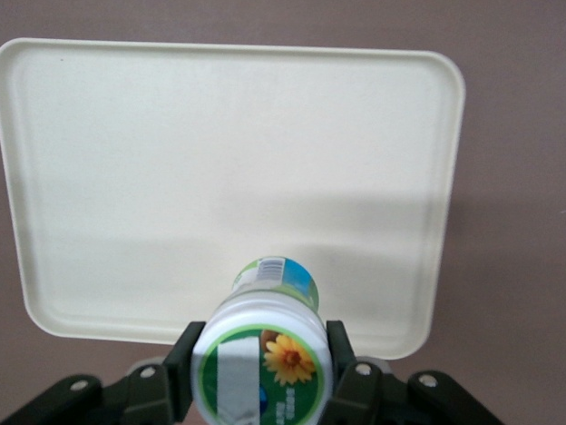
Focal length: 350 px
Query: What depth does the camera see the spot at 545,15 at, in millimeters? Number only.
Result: 259
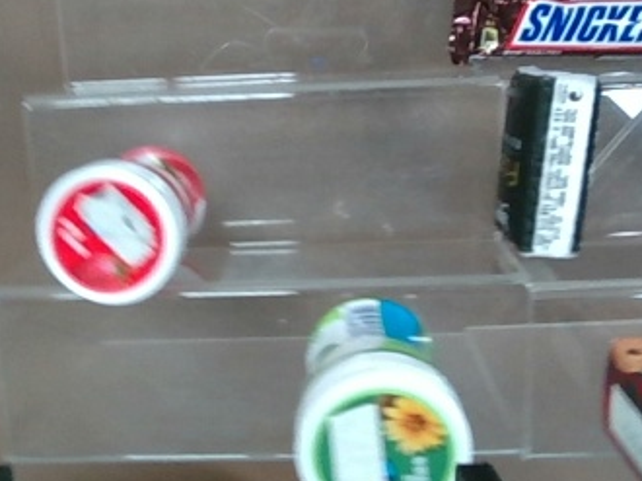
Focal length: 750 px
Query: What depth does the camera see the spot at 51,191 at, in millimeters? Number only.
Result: 279
